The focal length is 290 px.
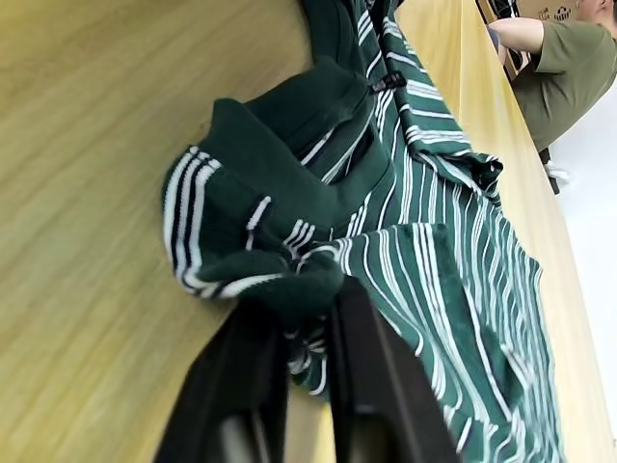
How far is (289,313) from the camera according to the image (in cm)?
7.7

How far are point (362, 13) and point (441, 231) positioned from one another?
0.162 meters

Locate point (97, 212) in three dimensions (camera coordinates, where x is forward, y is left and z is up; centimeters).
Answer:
(7.6, 5.4, 1.0)

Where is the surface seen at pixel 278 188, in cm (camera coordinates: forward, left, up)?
(10.9, 1.1, 2.3)

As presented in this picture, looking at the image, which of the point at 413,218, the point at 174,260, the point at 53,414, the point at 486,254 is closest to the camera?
the point at 53,414

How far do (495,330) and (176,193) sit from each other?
0.248 metres

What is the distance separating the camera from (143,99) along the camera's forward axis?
0.301ft

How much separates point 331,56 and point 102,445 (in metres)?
0.204

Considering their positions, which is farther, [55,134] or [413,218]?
[413,218]

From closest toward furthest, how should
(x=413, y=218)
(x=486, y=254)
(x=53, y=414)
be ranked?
1. (x=53, y=414)
2. (x=413, y=218)
3. (x=486, y=254)

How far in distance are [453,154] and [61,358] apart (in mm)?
274

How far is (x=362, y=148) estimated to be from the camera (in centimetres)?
16.7

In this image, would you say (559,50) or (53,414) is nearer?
(53,414)

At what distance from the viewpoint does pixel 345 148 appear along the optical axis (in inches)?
6.01

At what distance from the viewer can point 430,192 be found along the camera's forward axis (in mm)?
219

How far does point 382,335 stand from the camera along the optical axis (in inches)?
2.56

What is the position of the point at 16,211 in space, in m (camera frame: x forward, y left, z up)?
(0.065, 0.065, 0.009)

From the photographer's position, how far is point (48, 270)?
6.7 centimetres

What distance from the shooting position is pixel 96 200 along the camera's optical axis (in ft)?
0.251

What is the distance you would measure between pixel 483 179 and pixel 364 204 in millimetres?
186

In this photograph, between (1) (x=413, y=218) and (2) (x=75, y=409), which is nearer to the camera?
(2) (x=75, y=409)

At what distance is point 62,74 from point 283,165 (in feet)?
0.222

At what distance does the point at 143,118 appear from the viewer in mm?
90
